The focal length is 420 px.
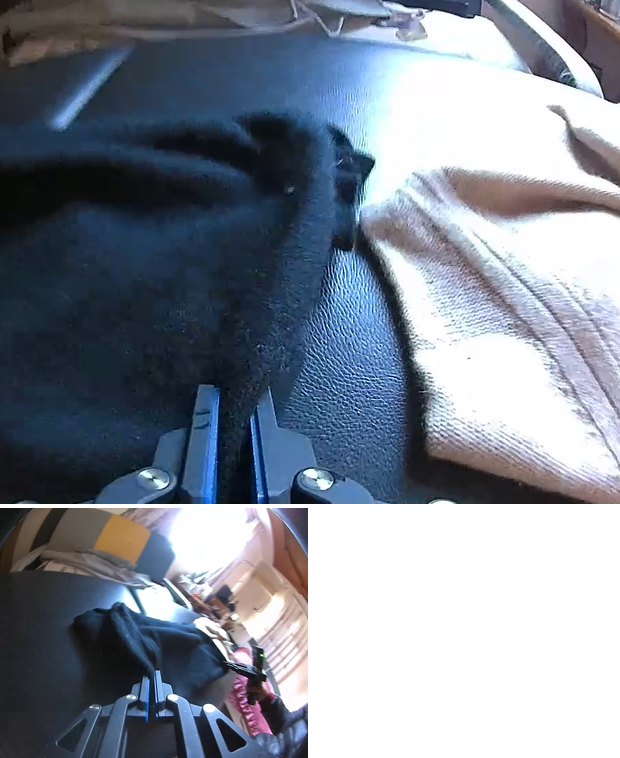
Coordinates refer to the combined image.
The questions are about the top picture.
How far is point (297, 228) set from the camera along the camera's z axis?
163 millimetres

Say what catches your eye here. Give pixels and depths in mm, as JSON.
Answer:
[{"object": "beige garment", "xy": [569, 286], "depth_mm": 182}, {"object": "table", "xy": [366, 354], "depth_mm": 183}]

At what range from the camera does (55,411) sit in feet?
0.391

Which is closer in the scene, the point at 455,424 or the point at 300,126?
the point at 455,424

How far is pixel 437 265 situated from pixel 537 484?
0.116 metres

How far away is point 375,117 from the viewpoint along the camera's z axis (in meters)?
0.315

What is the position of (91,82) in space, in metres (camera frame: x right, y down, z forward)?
(-0.221, -0.187, 0.369)

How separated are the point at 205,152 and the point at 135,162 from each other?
0.128 ft

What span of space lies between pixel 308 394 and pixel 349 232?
8.6cm

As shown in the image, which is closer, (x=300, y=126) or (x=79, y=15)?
(x=300, y=126)

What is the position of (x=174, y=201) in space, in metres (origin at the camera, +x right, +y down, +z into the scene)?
(-0.064, -0.025, 0.191)

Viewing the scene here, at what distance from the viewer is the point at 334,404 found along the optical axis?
0.548ft

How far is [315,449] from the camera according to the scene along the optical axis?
154 mm

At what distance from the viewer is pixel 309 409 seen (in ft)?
0.544

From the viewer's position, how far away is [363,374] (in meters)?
0.177

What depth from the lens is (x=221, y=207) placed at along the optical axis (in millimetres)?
190

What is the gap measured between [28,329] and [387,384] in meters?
0.156

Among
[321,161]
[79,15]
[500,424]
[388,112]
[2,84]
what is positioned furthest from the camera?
[79,15]
